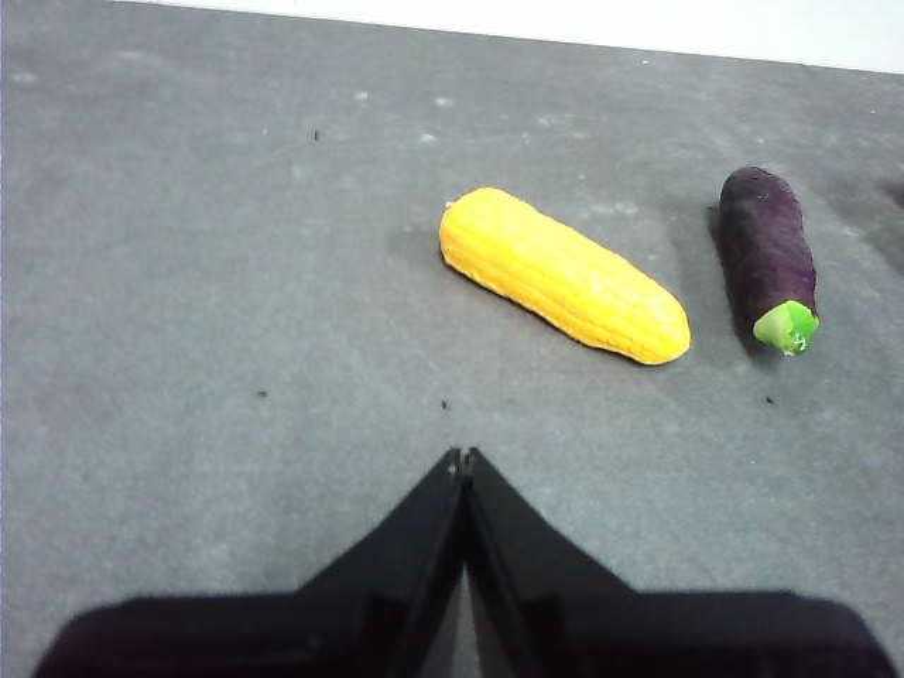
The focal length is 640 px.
The yellow corn cob — how wide is it in reality?
Answer: 4.1 cm
what depth is the eggplant at
Answer: 33.1 cm
Depth reading at the yellow corn cob?
Answer: 30.0 cm
Can you estimate how long the yellow corn cob is?
Answer: 13.1 cm
The yellow corn cob at <506, 246> and the eggplant at <764, 250>: distance?
Answer: 13.8 cm
